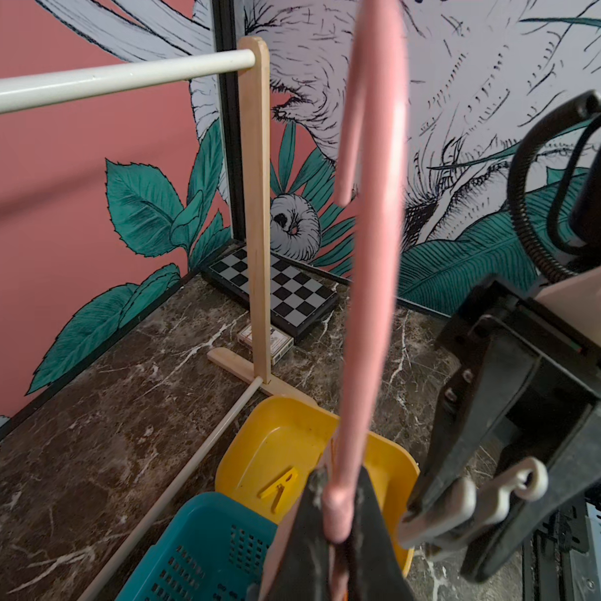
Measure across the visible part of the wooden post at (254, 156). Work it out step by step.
Physical span ≈ 43.3 cm
Endpoints: (253, 36), (258, 376)
Span in the image = √((258 - 253)² + (376 - 36)²) = 340 px
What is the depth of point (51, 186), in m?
0.487
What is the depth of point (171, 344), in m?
0.625
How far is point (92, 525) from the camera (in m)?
0.415
